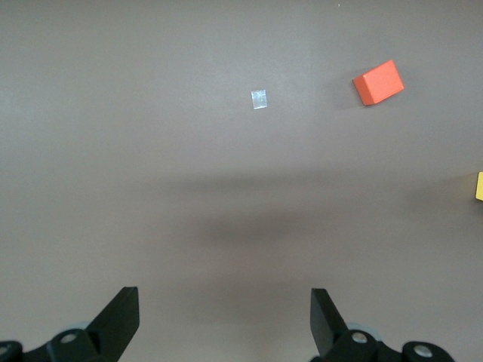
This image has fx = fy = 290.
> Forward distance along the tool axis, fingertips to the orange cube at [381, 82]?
12.0 in
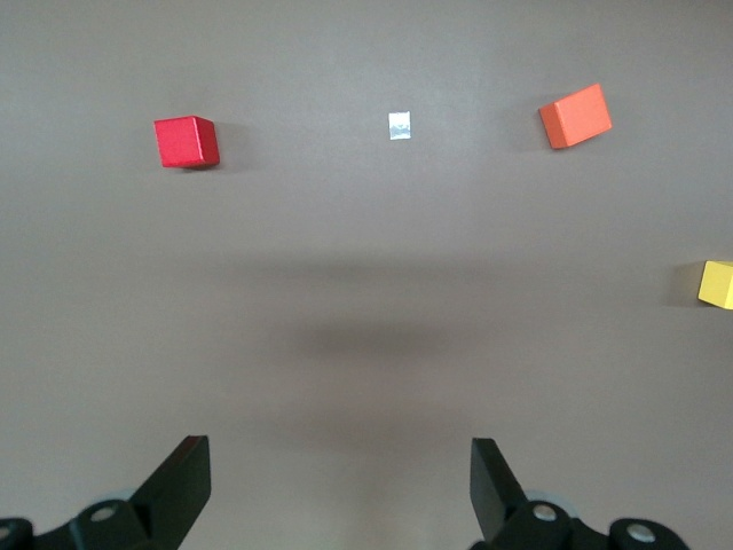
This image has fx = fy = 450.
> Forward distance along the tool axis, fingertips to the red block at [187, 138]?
13.2 in
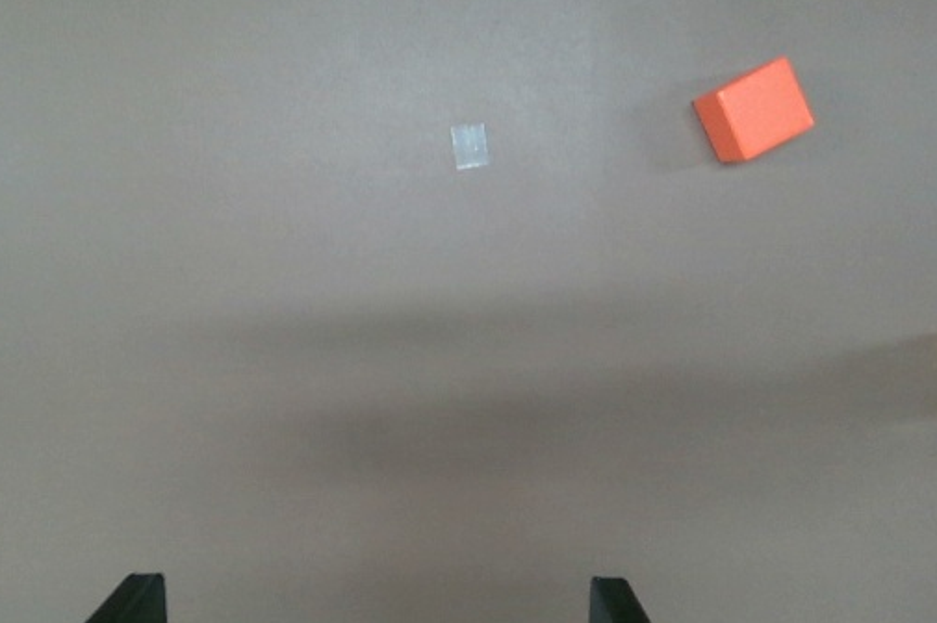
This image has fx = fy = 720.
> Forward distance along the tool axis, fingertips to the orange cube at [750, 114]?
12.6 in
